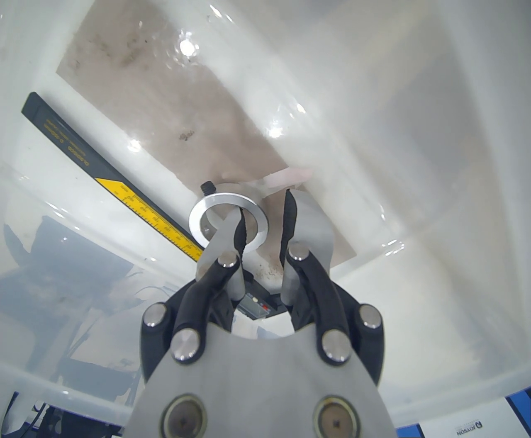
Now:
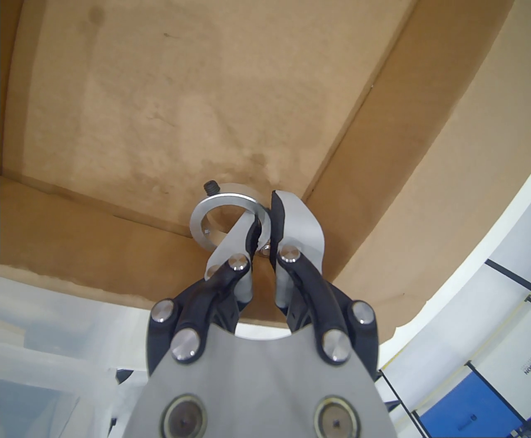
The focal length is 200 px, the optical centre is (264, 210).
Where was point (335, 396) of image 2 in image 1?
on the gripper
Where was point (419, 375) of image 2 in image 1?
hidden
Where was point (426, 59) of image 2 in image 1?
out of view
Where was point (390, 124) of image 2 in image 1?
out of view
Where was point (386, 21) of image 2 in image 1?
out of view
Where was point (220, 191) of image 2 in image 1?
moved
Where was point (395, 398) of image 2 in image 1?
hidden
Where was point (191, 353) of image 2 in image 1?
on the gripper
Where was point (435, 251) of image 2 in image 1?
out of view
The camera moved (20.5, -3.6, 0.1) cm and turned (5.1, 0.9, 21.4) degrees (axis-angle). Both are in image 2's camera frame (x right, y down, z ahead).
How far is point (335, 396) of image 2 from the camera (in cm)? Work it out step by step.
Match in image 1: it moves with the camera, so can't triangulate
Depth ≈ 4.8 cm
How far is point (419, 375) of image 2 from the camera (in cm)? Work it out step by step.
Match in image 1: hidden, so can't triangulate
Depth ≈ 221.6 cm
